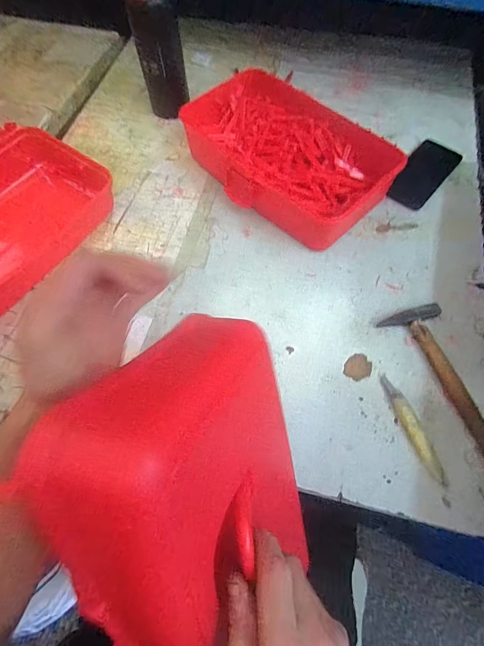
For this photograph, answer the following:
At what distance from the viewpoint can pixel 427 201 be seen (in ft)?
1.965

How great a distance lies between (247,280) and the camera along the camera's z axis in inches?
21.01

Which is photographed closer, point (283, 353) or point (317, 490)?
point (317, 490)

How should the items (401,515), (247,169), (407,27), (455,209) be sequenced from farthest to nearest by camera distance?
(407,27) > (455,209) > (247,169) > (401,515)

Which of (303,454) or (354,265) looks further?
(354,265)

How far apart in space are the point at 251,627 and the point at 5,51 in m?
1.143

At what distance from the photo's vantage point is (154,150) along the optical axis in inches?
26.08

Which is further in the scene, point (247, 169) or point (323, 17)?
point (323, 17)

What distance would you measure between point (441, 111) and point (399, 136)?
0.125 m

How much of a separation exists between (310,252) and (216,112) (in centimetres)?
32.5

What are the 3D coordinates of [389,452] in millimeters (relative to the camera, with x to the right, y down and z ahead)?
(185, 162, 421)

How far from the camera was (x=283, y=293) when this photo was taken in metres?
0.523

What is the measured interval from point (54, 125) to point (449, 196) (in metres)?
0.779

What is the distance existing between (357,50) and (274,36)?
0.678 feet

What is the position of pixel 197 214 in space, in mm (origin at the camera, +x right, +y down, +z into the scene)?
(-79, -192, 594)

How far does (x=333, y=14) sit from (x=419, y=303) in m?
0.809

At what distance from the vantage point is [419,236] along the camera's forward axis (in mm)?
567

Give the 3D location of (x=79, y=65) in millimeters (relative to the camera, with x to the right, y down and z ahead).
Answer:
(-367, -580, 758)

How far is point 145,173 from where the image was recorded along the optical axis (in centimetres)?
63.6

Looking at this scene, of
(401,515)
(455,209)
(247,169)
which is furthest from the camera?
(455,209)

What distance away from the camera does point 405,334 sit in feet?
1.577

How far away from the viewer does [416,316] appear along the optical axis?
489 mm

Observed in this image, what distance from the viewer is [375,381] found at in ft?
1.510
